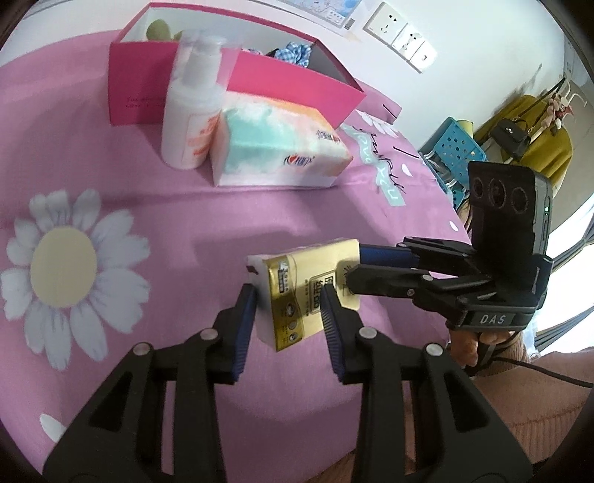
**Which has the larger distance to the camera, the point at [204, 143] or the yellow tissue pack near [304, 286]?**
the point at [204, 143]

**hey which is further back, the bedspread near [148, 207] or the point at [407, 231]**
the point at [407, 231]

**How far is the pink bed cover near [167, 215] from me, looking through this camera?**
about 153 mm

